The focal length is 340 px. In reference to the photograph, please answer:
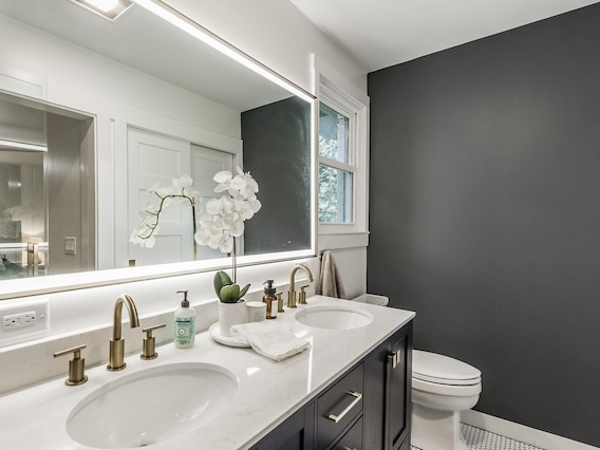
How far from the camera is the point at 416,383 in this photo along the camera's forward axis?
5.97ft

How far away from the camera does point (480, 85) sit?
213cm

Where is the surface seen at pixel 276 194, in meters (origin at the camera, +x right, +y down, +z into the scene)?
(-0.12, -0.15, 1.70)

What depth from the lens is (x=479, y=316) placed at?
2135mm

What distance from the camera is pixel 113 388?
2.68 feet

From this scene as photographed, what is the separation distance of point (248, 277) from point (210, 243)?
364mm

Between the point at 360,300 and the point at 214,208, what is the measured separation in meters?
1.50

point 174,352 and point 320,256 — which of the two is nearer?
point 174,352

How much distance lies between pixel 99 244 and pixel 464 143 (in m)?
2.12

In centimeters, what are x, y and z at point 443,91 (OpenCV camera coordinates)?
(95, -89, 226)

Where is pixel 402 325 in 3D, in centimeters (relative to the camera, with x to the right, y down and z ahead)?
(42, 41, 139)

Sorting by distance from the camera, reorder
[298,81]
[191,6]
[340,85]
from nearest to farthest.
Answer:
1. [191,6]
2. [298,81]
3. [340,85]

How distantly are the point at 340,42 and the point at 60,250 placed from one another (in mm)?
1981

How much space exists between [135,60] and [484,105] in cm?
198

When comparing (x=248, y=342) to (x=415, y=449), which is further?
(x=415, y=449)

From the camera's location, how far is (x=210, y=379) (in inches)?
36.4

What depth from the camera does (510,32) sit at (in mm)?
2039

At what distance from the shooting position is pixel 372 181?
255 centimetres

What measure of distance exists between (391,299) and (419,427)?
799 mm

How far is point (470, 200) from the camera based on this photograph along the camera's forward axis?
216 cm

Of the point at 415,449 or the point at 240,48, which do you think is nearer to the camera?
the point at 240,48

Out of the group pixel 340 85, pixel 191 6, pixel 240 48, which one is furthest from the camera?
pixel 340 85

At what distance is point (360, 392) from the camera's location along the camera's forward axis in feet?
3.50
